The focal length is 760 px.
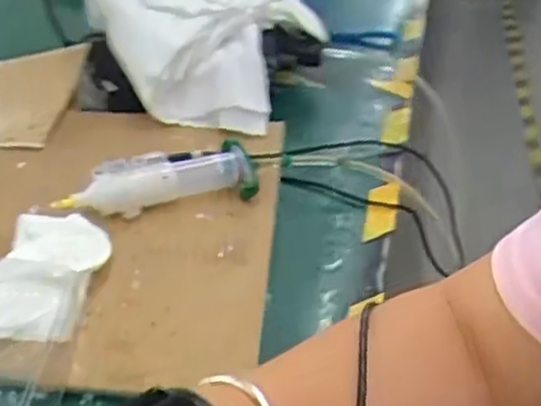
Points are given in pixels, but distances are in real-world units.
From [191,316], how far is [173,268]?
0.04 metres

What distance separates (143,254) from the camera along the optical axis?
499 mm

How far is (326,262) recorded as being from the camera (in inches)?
20.42

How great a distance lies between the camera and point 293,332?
1.509ft

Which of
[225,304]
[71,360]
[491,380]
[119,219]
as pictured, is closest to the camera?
[491,380]

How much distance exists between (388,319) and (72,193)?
257mm

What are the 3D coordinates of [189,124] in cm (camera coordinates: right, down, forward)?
(-7.0, -6.7, 65.3)

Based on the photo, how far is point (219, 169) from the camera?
55.3cm

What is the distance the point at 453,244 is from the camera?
698mm

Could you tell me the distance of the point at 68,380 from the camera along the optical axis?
398 millimetres

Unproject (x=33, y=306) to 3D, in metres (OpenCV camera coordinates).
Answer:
(-0.136, 0.060, 0.438)

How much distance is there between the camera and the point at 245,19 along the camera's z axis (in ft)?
2.21

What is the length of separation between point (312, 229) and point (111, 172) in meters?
0.15

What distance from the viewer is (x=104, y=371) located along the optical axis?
15.97 inches

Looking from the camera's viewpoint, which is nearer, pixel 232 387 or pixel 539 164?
pixel 232 387

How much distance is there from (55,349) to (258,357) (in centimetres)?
11.2

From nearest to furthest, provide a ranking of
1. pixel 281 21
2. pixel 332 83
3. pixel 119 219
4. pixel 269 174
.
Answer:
pixel 119 219
pixel 269 174
pixel 281 21
pixel 332 83

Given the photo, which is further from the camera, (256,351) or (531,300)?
(256,351)

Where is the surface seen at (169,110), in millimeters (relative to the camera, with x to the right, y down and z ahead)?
(-86, -79, 647)

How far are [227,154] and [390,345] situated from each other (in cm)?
24.4

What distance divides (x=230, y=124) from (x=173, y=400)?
368 millimetres

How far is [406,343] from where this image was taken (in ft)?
1.18
